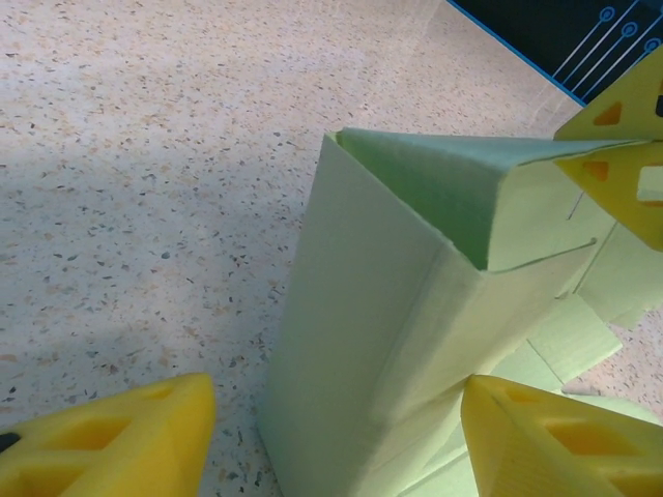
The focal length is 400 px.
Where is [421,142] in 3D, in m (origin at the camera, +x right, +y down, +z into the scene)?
(0.016, -0.018, 0.070)

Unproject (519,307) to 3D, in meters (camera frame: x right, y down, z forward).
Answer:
(0.037, 0.012, 0.079)

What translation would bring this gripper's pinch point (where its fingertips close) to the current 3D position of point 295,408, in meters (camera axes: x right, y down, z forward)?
(-0.011, 0.008, 0.014)

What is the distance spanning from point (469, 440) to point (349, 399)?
30 mm

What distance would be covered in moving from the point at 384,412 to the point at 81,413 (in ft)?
0.181

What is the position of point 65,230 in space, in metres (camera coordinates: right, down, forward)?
(-0.100, -0.007, 0.151)

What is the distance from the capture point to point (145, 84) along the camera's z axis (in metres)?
0.221

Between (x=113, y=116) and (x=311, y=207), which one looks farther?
(x=113, y=116)

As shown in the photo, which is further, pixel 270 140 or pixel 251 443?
pixel 270 140

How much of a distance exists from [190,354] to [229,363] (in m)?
0.014

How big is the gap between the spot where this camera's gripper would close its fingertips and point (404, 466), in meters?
0.033

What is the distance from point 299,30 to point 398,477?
34.4cm

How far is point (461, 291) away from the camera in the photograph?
2.38 inches

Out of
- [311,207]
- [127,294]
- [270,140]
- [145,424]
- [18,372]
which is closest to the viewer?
[145,424]

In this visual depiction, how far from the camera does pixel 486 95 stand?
425 millimetres

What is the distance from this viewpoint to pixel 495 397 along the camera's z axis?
77mm

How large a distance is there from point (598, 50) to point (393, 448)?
0.686 metres

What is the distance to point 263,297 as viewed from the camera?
16.7 cm

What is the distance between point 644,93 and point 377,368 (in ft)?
0.278

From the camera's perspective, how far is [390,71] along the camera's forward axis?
1.189 ft

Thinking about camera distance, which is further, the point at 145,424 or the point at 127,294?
the point at 127,294

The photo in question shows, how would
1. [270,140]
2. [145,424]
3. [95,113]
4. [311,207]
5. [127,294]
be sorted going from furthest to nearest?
[270,140] → [95,113] → [127,294] → [311,207] → [145,424]

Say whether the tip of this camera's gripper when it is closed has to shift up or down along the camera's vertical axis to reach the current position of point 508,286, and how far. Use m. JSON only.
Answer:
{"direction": "up", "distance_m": 0.028}

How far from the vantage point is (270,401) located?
12.1cm

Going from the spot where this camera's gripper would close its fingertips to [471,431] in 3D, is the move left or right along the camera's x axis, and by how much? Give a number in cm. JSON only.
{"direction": "right", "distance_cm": 2.9}

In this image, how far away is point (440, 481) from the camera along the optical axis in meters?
0.146

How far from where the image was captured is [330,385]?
0.295 feet
